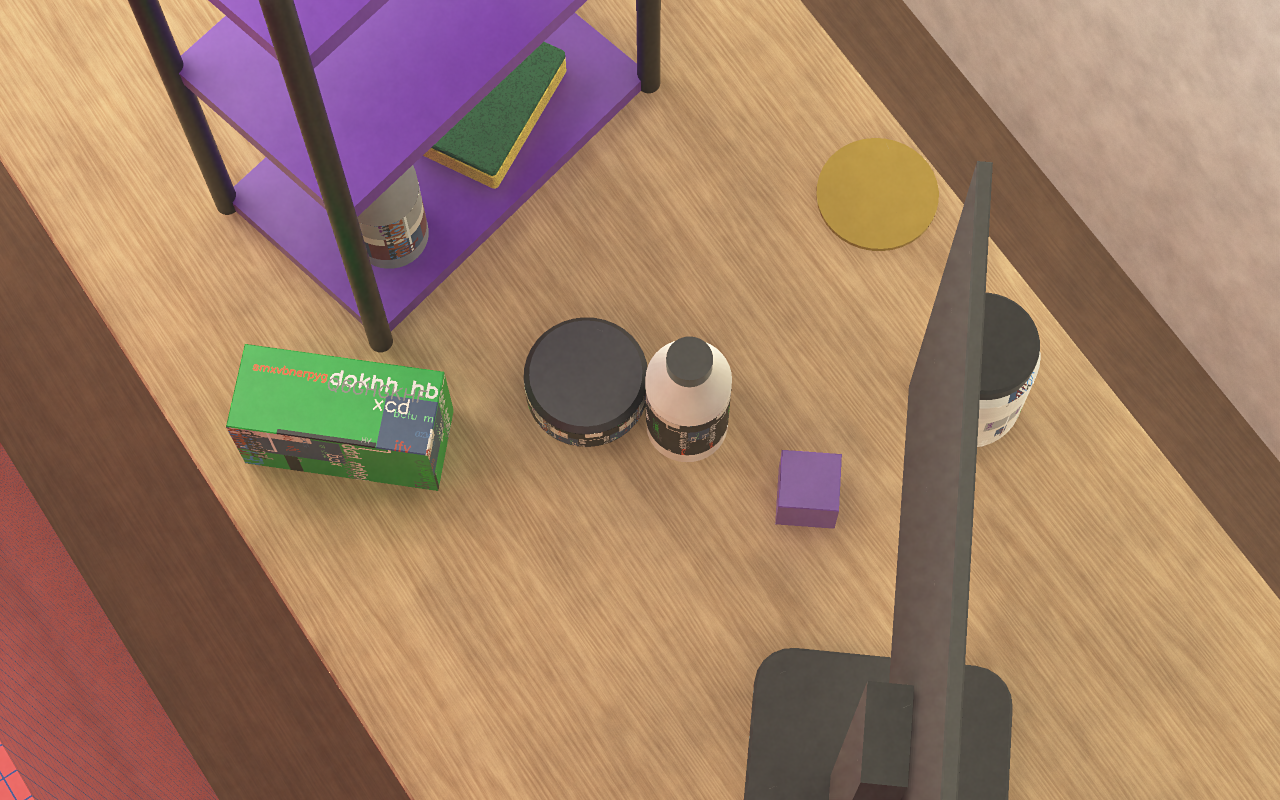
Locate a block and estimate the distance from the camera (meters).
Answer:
[808, 489], 1.504 meters

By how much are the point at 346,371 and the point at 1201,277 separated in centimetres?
96.2

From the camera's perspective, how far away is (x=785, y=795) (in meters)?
1.47

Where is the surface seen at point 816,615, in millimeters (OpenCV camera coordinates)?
(118, 144, 1516)

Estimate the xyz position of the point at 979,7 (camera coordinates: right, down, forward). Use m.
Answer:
(0.333, -0.385, 2.222)

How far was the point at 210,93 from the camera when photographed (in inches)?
55.95

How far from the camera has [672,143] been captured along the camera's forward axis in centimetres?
163.7

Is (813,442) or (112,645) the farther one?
(112,645)

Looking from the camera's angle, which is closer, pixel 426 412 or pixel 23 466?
pixel 426 412

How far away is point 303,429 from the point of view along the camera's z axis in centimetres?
148.2

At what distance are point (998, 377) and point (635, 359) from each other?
248 millimetres

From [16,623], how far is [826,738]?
0.52 m

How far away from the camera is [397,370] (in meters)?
1.50

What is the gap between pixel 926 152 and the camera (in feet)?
7.60

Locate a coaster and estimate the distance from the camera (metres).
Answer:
(877, 194), 1.617 metres

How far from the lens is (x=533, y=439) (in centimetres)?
156.0

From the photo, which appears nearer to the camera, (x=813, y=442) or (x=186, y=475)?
(x=813, y=442)

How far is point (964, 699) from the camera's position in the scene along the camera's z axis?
4.874 ft

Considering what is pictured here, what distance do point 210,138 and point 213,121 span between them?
13.2 centimetres
